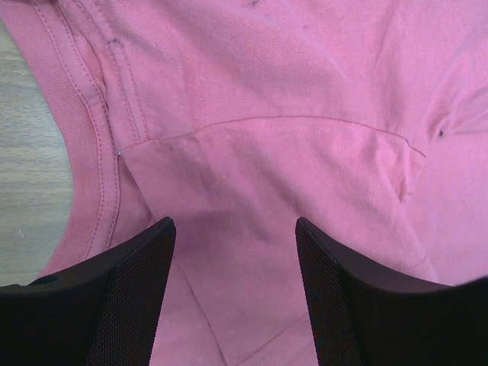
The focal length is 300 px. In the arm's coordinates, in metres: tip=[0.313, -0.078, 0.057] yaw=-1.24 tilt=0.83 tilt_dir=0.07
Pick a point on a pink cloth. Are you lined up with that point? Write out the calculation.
Pink cloth: pixel (234, 118)
Where the gripper would land if lowered vertically: (218, 206)
Offset right in the picture ≈ 0.011 m
Offset up in the picture ≈ 0.056 m
Picture right, in the arm's axes = (cos(yaw), sin(yaw)) = (cos(-1.24), sin(-1.24)) = (0.325, -0.946)
Picture up, in the arm's axes = (-sin(yaw), cos(yaw)) = (0.946, 0.325)
Move = offset right × picture right + offset up × picture up = 0.011 × (0.325, -0.946) + 0.056 × (0.946, 0.325) = (0.057, 0.008) m
Goal = tip + move = (0.313, -0.078) + (0.057, 0.008) = (0.370, -0.070) m
Length of the move = √(0.057² + 0.008²) = 0.058 m
Lined up (within 0.02 m)? 0.058 ≥ 0.02, so no
